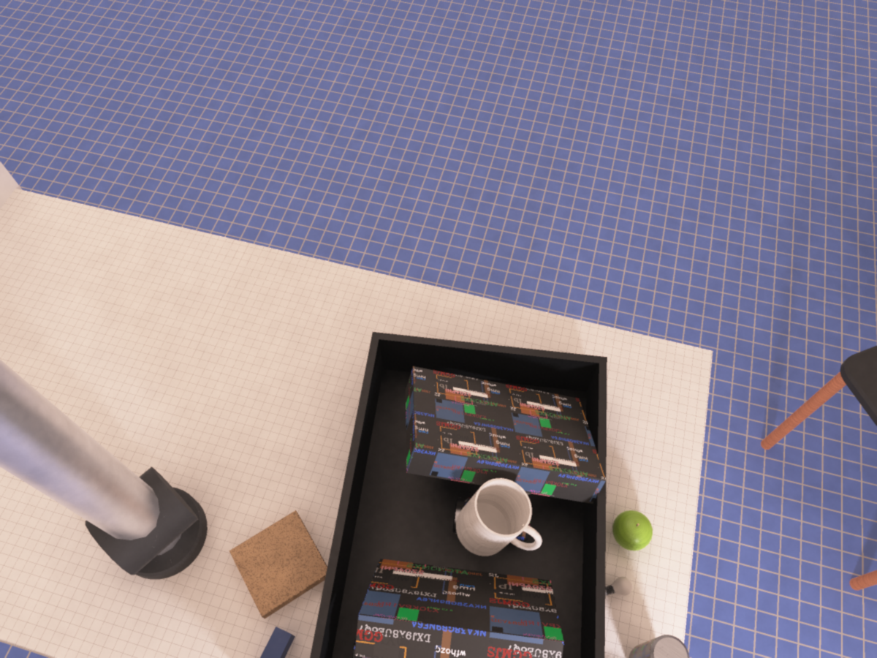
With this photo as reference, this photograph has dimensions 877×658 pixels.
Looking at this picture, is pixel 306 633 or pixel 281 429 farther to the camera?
pixel 281 429

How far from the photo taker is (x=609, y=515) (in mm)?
1185

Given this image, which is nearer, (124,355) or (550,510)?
(550,510)

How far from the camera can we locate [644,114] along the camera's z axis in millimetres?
2481

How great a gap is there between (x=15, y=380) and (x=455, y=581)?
0.66 meters

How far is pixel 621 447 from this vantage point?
48.92 inches

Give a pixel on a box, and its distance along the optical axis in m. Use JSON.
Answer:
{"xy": [456, 615], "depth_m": 0.956}

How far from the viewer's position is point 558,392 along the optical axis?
1291mm

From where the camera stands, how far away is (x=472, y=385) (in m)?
1.17

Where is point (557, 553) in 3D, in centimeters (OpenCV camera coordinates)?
(19.3, 36.3, 115.2)

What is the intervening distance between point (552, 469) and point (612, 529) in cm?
18.6

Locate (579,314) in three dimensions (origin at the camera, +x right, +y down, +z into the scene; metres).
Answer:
(0.413, -0.044, 2.088)

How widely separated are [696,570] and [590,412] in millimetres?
766

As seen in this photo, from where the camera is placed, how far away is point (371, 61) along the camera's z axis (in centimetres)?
261.5

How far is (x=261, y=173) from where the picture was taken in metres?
2.35

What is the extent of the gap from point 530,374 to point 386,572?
0.42m

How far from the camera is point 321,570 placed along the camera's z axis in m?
1.12

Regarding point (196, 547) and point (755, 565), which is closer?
point (196, 547)
